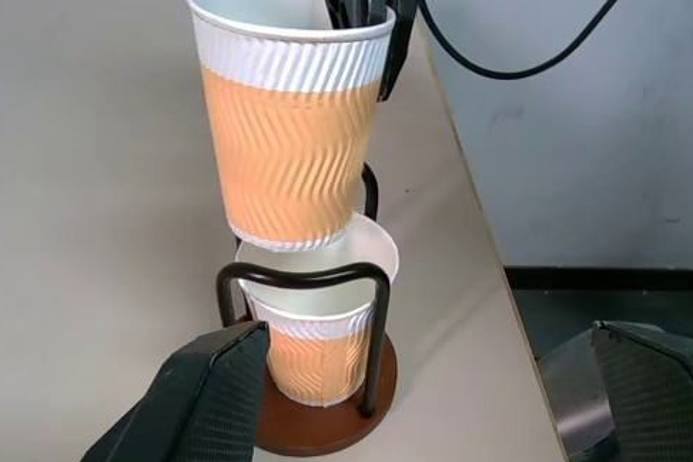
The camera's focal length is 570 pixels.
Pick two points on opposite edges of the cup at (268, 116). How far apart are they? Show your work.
Actual span: about 6.0 cm
Edges: (208, 116), (374, 116)
Apparent span = 374 - 208 = 166 px
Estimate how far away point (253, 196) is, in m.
0.213
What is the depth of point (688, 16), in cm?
83.4
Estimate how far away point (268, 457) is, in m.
0.283
